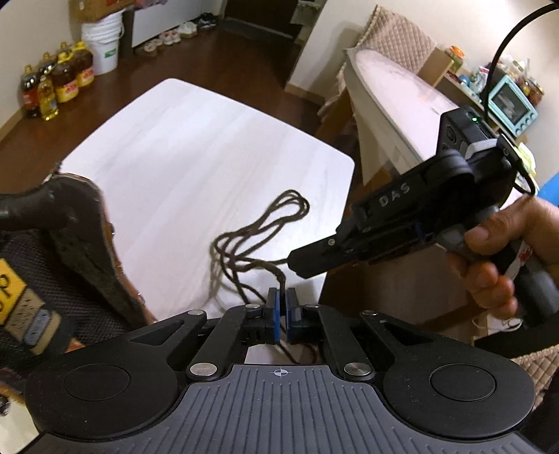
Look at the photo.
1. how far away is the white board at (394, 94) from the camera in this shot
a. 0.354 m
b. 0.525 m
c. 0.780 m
b
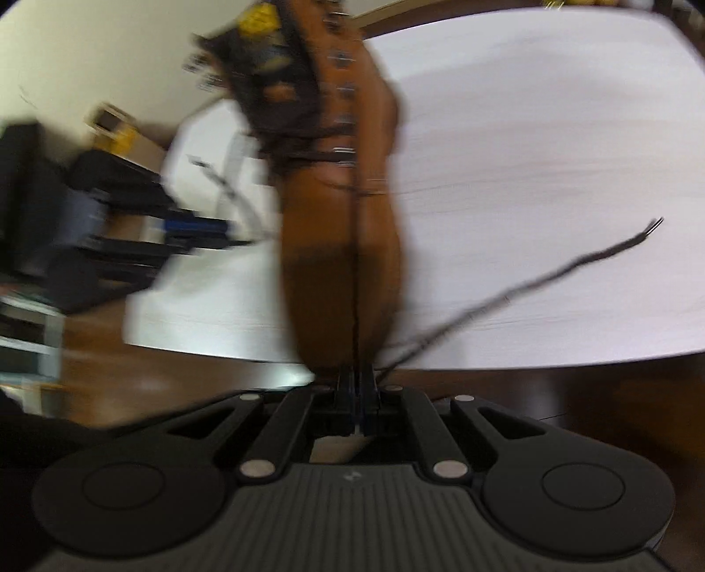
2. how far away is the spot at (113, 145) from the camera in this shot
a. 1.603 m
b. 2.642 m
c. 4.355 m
a
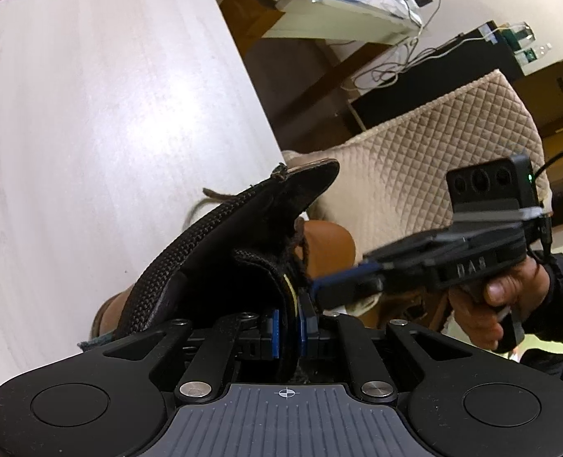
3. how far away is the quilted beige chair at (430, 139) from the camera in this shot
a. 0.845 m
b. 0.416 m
a
